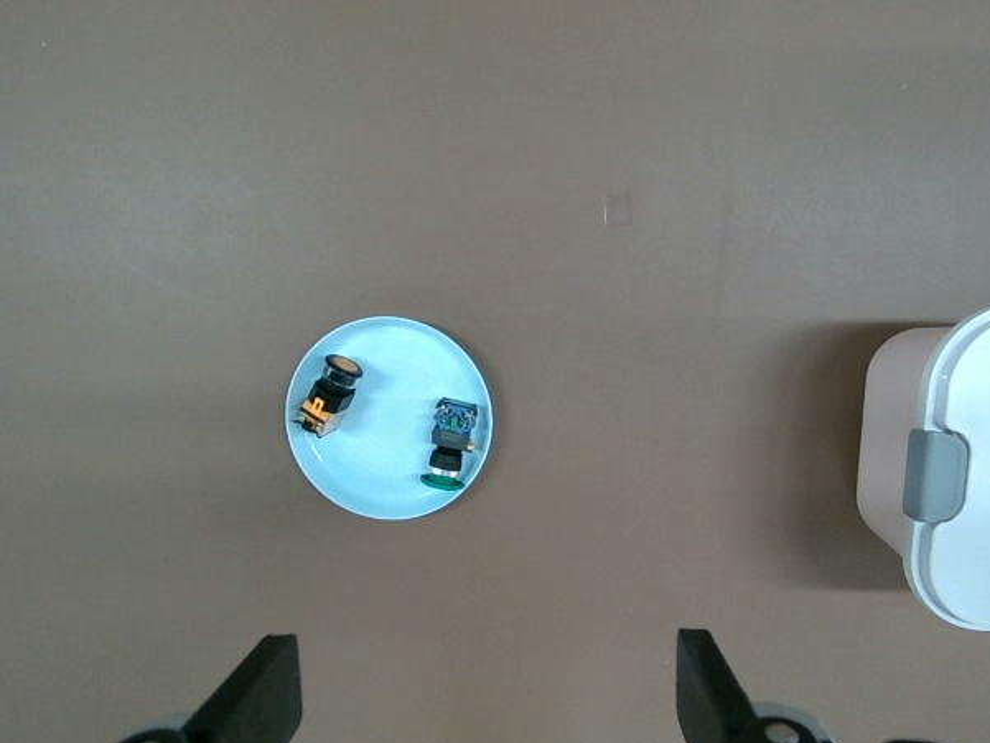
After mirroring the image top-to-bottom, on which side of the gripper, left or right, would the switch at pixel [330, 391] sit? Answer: left
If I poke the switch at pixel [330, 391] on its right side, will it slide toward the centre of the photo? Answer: no
